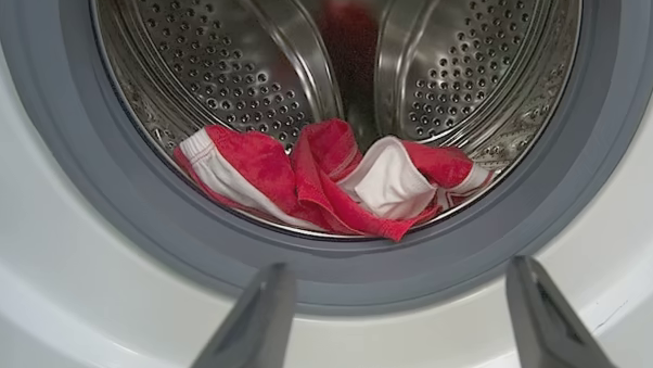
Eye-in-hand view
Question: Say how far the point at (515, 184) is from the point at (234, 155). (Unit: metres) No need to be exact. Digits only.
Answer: 0.18

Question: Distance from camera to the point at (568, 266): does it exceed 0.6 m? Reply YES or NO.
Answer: NO

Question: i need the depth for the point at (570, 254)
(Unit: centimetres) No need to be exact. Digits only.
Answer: 32

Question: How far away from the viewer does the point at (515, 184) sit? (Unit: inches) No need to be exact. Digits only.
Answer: 13

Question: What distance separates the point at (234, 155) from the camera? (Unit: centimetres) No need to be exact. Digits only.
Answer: 36

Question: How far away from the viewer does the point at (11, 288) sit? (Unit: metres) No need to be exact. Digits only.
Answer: 0.31

